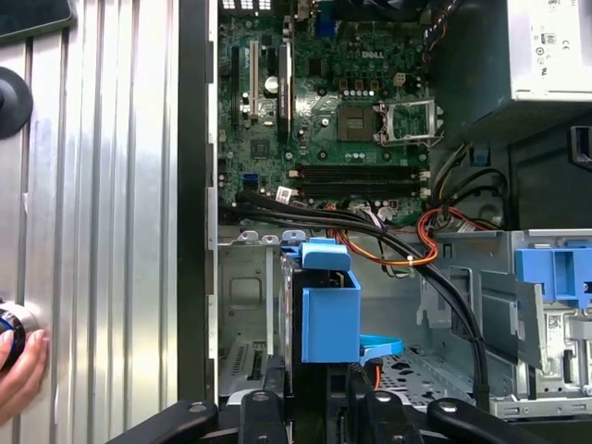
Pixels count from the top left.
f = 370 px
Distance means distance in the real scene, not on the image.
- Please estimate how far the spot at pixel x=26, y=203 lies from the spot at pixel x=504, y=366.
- 50.9cm
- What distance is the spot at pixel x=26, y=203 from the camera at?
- 41.2cm
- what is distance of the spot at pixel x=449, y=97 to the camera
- 39.2cm
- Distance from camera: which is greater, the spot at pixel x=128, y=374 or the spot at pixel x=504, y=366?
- the spot at pixel x=128, y=374
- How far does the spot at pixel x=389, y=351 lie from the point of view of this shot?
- 25.5cm
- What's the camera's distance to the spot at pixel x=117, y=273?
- 41.5cm
